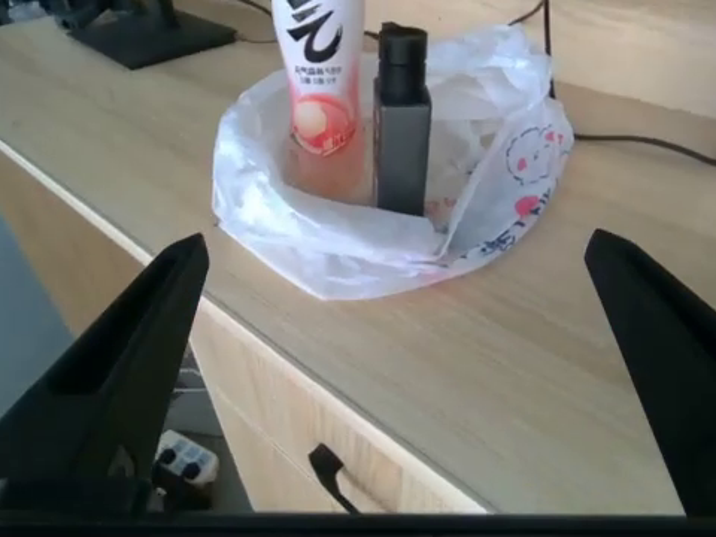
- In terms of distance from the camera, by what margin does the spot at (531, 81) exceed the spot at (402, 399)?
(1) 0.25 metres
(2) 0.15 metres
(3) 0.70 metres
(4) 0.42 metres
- 2
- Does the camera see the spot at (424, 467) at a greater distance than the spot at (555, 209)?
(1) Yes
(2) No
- 2
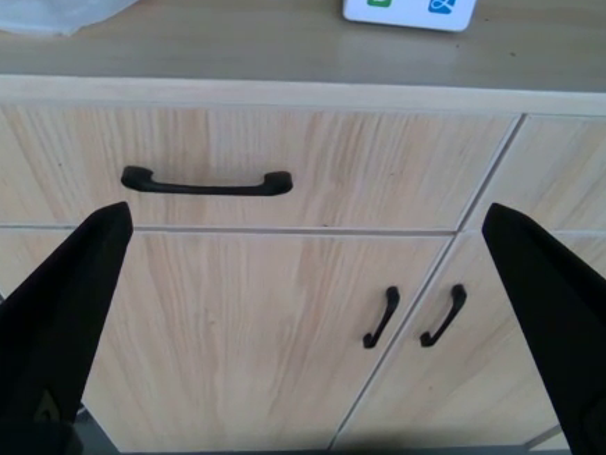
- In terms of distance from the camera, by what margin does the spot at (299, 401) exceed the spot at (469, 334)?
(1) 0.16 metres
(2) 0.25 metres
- 1
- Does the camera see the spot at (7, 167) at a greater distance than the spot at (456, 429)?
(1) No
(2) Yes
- 1
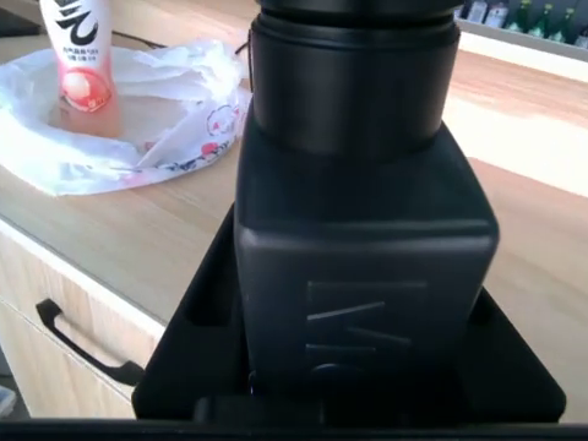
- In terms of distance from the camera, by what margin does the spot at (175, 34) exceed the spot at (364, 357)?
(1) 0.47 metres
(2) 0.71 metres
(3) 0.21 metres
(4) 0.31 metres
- 2
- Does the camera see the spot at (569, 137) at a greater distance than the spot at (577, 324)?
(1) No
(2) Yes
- 2
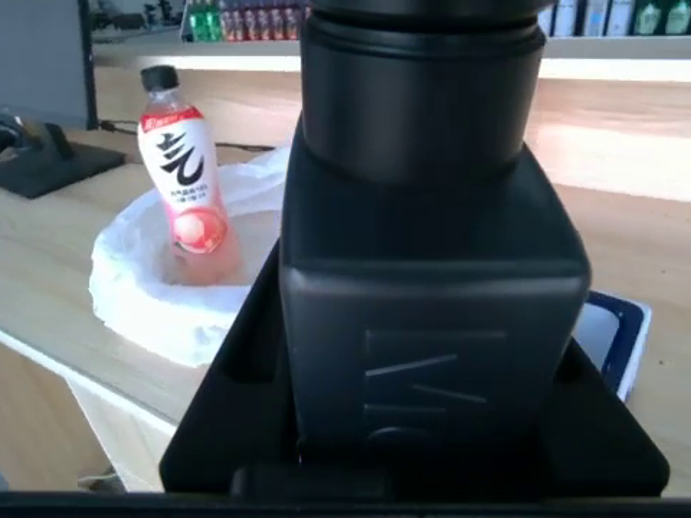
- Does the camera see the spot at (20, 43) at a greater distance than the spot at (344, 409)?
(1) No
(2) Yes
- 2
